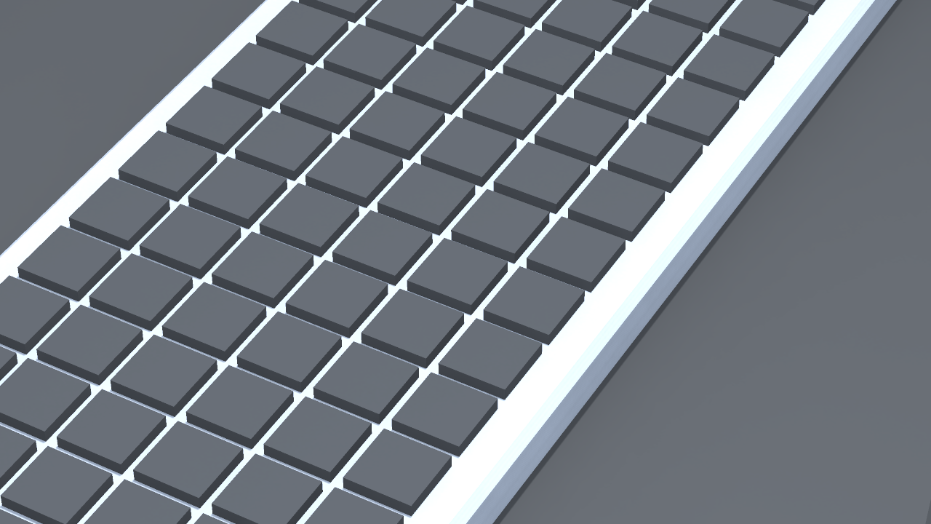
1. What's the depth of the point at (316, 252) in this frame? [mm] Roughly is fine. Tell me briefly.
Estimated at 637mm.
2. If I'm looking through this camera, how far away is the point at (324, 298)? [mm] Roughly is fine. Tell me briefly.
Roughly 623mm from the viewpoint.
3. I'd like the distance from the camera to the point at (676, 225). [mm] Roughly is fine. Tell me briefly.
Around 644mm.
